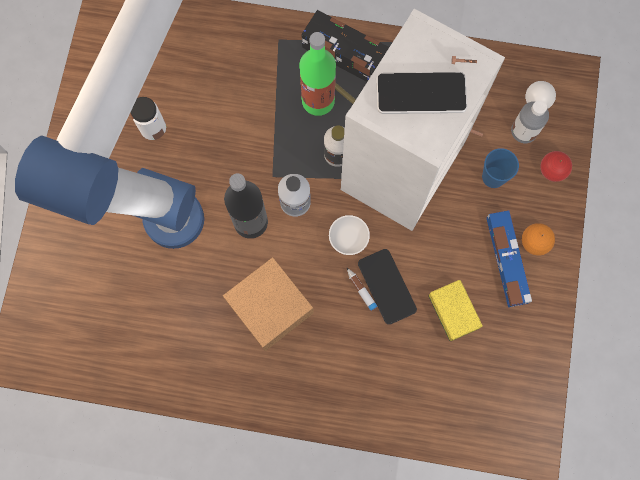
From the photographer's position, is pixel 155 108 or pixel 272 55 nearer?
pixel 155 108

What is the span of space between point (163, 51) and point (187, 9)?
0.395 feet

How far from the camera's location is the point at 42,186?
1168 mm

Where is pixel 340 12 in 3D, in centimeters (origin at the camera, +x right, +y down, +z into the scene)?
(7.1, -78.3, 287.1)

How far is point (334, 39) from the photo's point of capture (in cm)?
188.6

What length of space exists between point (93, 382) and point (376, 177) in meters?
0.742

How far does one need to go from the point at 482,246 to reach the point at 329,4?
1.365 m

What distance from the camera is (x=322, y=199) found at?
187.0cm

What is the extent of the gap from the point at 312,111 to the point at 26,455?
143.2 cm

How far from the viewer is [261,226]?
1.795 meters

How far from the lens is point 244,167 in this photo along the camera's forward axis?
1.889 metres

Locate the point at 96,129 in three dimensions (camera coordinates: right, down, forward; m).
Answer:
(-0.323, -0.160, 1.205)

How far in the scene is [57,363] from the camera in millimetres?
1787

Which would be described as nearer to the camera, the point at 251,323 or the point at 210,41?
the point at 251,323

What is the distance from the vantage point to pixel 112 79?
4.030 ft

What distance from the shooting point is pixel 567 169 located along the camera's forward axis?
5.988ft
